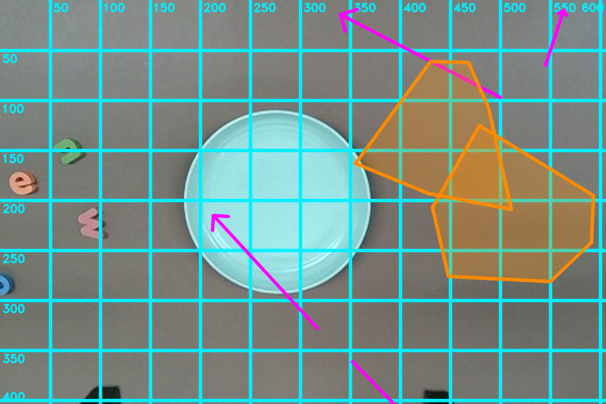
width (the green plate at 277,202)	19.9 cm.
